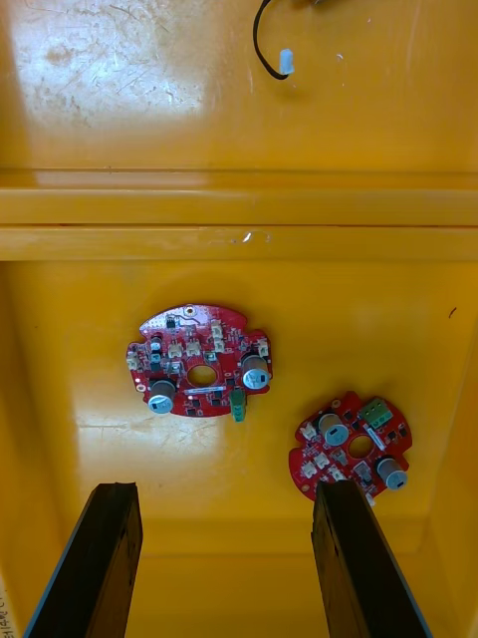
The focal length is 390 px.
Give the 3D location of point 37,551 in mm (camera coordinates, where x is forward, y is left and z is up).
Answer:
(282, 140, -177)

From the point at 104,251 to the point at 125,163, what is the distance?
0.074m

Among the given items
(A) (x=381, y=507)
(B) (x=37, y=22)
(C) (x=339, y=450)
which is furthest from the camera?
(A) (x=381, y=507)

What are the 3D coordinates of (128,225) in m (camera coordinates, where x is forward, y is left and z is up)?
(0.167, 0.043, 0.036)

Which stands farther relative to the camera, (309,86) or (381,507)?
(381,507)

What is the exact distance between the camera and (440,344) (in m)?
0.257

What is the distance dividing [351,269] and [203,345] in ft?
0.333

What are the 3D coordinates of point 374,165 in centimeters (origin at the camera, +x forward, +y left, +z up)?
(21.9, -8.2, 8.1)

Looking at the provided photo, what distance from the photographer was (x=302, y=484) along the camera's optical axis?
10.99 inches

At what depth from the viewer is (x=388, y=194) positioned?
0.532ft

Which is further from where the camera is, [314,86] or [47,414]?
[47,414]

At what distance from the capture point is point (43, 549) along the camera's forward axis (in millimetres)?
290

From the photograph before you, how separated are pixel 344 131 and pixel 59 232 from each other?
0.157 meters

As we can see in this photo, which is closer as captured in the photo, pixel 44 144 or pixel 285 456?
pixel 44 144

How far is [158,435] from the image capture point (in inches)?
11.14

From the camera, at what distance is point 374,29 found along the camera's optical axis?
19.5cm

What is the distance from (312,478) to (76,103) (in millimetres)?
279

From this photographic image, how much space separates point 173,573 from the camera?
1.047 ft

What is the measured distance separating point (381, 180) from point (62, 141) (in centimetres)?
17.6

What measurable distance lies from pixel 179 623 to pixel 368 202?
1.050 ft

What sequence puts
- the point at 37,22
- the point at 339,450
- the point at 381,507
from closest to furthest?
the point at 37,22, the point at 339,450, the point at 381,507

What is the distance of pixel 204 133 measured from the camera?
21.3 centimetres

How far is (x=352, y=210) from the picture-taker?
0.164m
